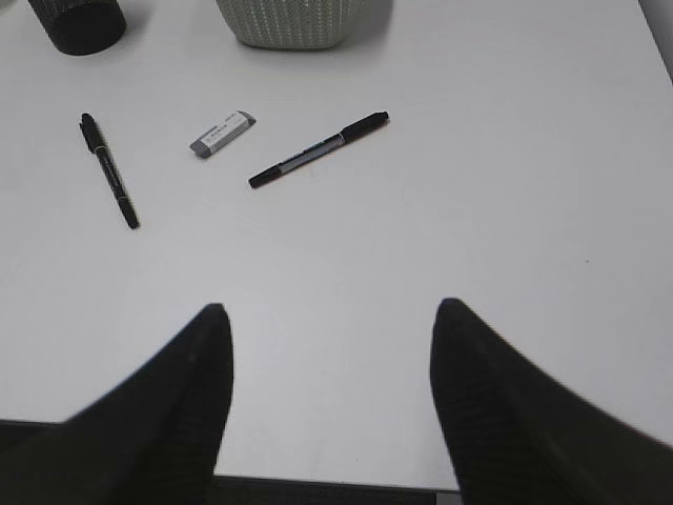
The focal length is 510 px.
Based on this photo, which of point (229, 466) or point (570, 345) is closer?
point (229, 466)

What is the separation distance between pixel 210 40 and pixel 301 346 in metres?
0.347

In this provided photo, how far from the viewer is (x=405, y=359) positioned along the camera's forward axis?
0.346 metres

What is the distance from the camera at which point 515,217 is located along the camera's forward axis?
403 mm

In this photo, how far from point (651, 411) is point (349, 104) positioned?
33.3cm

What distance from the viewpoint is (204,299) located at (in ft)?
1.233

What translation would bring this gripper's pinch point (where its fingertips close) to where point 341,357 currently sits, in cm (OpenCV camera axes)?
(0.3, 5.8, 22.7)

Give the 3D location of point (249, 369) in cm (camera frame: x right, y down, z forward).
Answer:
(-5.9, 9.2, 34.7)

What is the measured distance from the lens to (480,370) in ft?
0.293

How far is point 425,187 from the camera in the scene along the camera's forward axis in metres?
0.422

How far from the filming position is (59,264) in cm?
39.7

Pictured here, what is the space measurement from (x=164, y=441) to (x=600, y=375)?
0.330 m

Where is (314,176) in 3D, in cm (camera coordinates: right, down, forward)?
(-2.0, -4.8, 43.3)

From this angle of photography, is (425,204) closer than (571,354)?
No

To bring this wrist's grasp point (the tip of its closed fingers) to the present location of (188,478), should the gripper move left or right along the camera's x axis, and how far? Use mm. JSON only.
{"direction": "left", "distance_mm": 25}

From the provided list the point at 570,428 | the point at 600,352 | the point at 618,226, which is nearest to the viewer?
the point at 570,428

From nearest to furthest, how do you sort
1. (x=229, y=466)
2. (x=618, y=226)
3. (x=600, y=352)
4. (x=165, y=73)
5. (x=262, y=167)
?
(x=229, y=466) → (x=600, y=352) → (x=618, y=226) → (x=262, y=167) → (x=165, y=73)

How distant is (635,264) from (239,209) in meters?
0.301

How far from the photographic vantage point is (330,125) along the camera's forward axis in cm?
46.4

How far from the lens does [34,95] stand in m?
0.502

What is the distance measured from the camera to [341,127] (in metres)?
0.463

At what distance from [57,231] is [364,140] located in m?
0.262

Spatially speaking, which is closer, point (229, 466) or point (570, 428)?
point (570, 428)

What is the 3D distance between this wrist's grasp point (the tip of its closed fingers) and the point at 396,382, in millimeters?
232

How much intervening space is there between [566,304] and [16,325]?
390 millimetres

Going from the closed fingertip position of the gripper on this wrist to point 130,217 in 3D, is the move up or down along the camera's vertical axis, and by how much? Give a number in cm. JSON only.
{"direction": "up", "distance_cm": 3.8}

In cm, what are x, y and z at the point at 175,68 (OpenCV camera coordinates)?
(-16.2, -16.3, 51.5)
